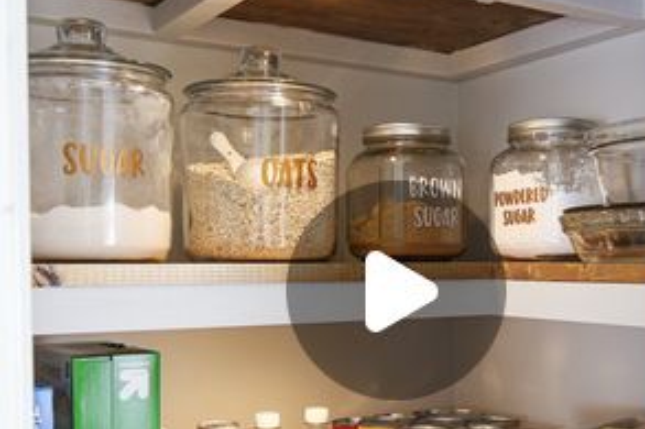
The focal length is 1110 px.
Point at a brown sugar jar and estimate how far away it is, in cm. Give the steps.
Pixel: (408, 192)
Opposite edges: (399, 124), (414, 258)
Size in the image = √((414 - 399)² + (258 - 124)²) = 135 px
Real size ≈ 15.4 cm
Distance = focal length · real size / size in the image = 1110 · 15.4 / 135 = 126.6 cm
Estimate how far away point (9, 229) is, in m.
0.75
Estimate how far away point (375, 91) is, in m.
1.56
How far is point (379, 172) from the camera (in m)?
1.26
